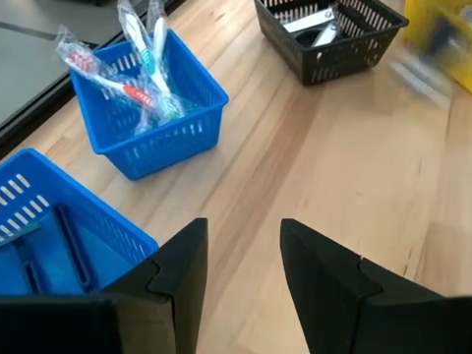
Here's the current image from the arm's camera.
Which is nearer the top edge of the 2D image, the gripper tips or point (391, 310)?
The gripper tips are closer to the top edge than point (391, 310).

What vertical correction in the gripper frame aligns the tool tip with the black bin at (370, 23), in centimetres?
It's 9.9 cm up in the gripper's frame.

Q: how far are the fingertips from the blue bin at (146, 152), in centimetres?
17.4 cm, roughly.

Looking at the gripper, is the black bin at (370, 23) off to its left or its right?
Right, as far as I can tell.

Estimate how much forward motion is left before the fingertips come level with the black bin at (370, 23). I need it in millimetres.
About 284 mm, forward only.

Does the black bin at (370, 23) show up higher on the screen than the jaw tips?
Yes.

